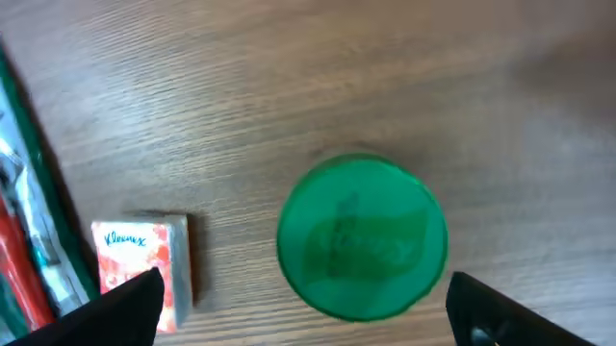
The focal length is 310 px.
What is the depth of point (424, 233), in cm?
11.3
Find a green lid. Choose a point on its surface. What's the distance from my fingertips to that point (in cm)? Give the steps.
Where the fingertips would meet: pixel (304, 286), depth: about 9.5 cm
Green lid: pixel (363, 238), depth: about 11.5 cm
Ahead = object depth - fingertip depth = 11.5 - 9.5 = 2.0 cm
Right of the fingertips: about 2.2 cm
Down from the fingertips: about -1.0 cm
Straight-line distance = sqrt(ahead^2 + right^2 + down^2) = sqrt(2.0^2 + 2.2^2 + (-1.0)^2) = 3.1 cm
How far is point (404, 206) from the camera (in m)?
0.11
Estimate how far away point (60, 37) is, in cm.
20.5
